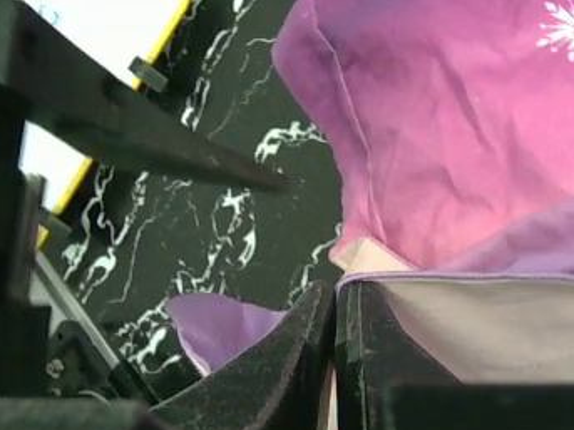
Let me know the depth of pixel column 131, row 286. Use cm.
Approx. 53.7 cm
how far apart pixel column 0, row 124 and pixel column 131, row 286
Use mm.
Approx. 359 mm
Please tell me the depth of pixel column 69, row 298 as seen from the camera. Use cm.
Approx. 58.4 cm
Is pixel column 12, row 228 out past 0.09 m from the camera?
Yes
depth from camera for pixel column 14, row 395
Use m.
Approx. 0.226 m
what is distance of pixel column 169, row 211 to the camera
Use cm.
Approx. 52.4 cm
